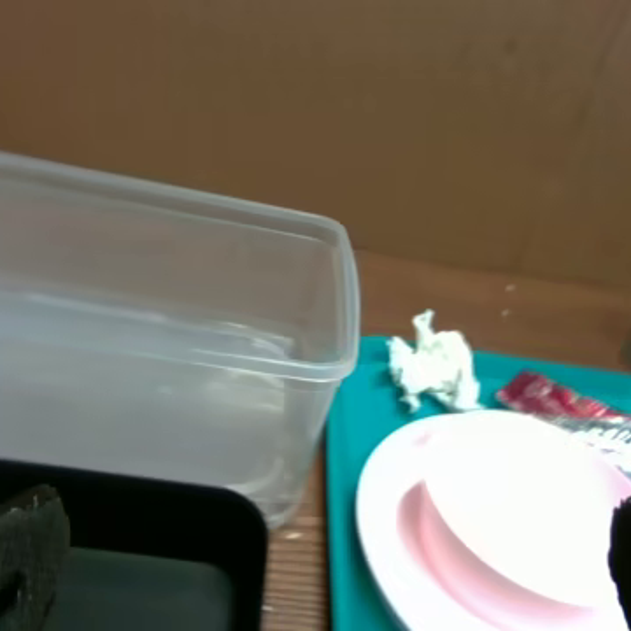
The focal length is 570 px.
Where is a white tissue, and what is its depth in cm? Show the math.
Pixel: (432, 368)
Endpoints: (391, 373), (471, 355)
Apparent size = √((471 - 391)² + (373 - 355)²) = 82 px
Actual size ≈ 6.1 cm
Distance from the camera = focal length · actual size / apparent size = 570 · 6.1 / 82 = 42.4 cm
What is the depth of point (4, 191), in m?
0.371
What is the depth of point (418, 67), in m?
0.540
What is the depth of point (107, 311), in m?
0.415
